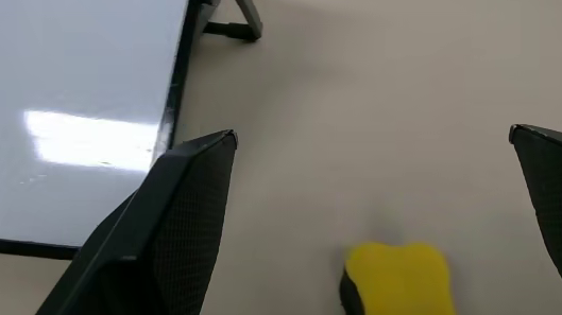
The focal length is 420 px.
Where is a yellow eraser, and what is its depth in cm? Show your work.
Location: (405, 295)
Edges: (341, 302), (453, 302)
Size in the image = 453 - 341 = 112 px
Physical size ≈ 4.1 cm
Depth = focal length · physical size / size in the image = 420 · 4.1 / 112 = 15.4 cm
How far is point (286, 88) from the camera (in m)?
0.25
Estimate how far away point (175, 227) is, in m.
0.07
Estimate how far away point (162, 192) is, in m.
0.07
